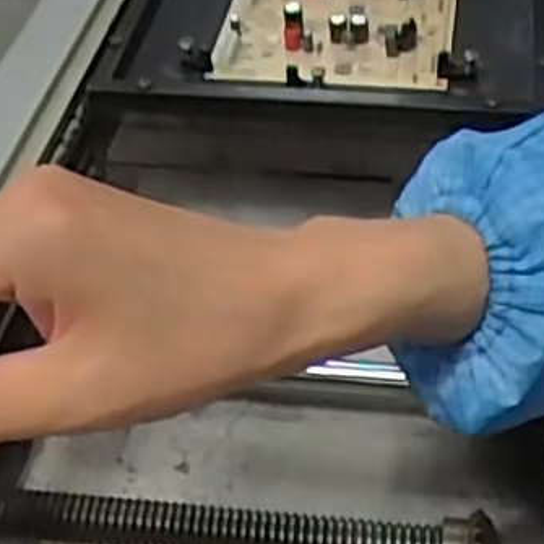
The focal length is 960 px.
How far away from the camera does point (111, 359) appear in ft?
0.801

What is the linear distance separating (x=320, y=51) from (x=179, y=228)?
0.277m

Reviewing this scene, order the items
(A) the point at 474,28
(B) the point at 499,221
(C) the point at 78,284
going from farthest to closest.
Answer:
(A) the point at 474,28
(B) the point at 499,221
(C) the point at 78,284

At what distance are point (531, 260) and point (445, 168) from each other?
5.0cm

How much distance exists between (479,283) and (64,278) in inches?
4.69

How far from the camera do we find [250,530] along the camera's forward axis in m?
0.403

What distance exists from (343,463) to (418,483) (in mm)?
37

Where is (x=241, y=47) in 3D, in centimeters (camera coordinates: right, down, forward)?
(-1.5, -11.8, 51.3)

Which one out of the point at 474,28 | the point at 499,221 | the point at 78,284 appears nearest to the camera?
the point at 78,284

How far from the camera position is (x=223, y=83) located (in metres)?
0.492

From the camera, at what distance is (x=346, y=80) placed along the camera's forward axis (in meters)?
0.496

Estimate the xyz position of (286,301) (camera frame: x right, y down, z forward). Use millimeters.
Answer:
(4, 8, 258)

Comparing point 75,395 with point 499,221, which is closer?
point 75,395

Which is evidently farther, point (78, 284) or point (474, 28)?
point (474, 28)

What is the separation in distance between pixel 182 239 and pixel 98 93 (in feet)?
0.836

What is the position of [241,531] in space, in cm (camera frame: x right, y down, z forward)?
(-1.3, 10.9, 40.4)

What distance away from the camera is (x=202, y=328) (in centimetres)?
24.9

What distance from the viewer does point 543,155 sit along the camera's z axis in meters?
0.283

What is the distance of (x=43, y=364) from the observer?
24.4 centimetres

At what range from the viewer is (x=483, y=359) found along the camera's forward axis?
29.6 centimetres

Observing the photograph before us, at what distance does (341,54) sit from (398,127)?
0.191ft

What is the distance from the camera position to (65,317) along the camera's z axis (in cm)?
24.2
